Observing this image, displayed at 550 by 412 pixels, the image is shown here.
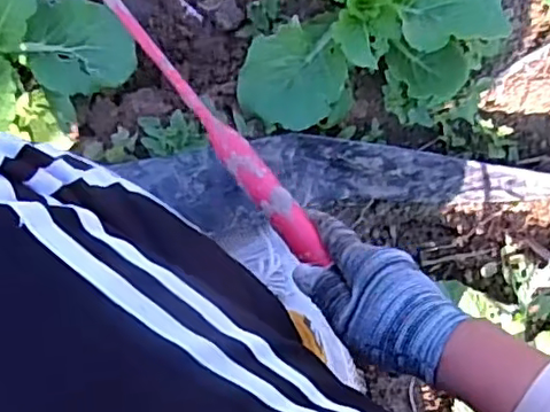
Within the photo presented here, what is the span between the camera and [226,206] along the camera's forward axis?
588mm

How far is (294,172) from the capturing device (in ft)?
2.023

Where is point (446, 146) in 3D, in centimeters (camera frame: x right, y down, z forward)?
(16.6, -5.4, 65.6)

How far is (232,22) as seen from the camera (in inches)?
24.91

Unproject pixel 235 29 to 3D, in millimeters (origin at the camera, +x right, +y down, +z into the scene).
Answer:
(-34, -156, 632)

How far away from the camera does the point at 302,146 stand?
1.980ft

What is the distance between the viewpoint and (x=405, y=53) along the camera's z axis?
0.623 metres

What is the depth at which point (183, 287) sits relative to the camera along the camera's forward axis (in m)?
0.280

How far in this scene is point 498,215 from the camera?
0.695 meters

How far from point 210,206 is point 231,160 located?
7.7 cm

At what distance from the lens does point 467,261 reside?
698mm

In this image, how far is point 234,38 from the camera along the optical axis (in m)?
0.636

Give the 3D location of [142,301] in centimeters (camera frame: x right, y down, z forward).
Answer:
(-5.1, 3.8, 26.0)
